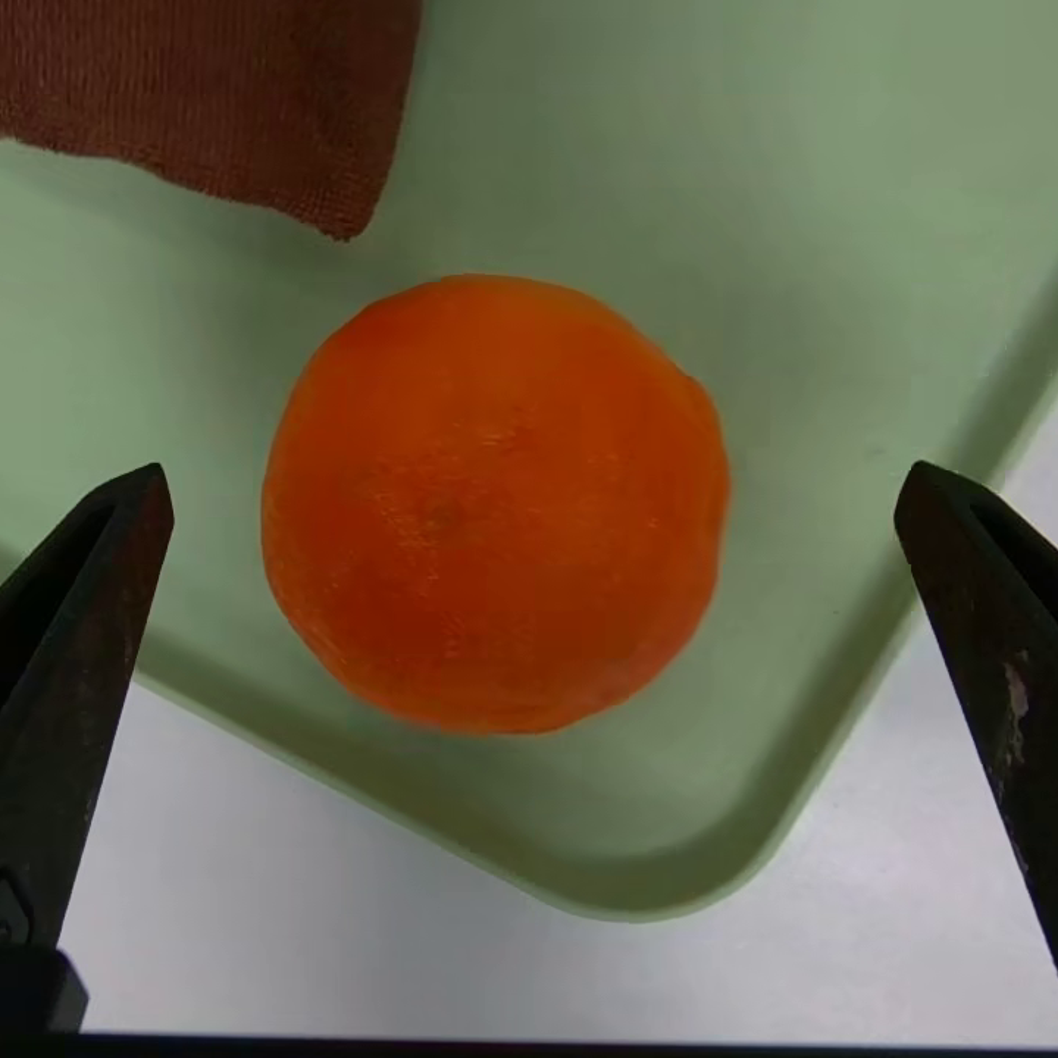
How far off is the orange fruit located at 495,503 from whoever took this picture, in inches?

4.9in

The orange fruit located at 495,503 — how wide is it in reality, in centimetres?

6.7cm

